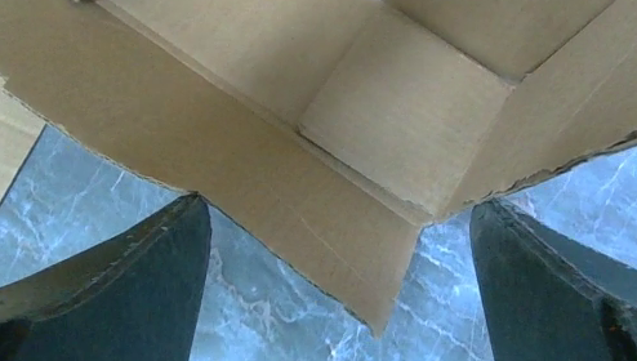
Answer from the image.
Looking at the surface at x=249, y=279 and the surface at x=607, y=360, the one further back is the surface at x=249, y=279.
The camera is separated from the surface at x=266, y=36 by 196 millimeters.
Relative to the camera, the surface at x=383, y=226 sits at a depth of 188 millimeters.
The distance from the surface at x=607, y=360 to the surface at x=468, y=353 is 126 millimeters.
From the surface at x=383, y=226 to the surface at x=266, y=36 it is 78 millimeters.
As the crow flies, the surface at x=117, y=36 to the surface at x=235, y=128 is 53 millimeters.
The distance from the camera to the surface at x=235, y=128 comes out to 183 millimeters.
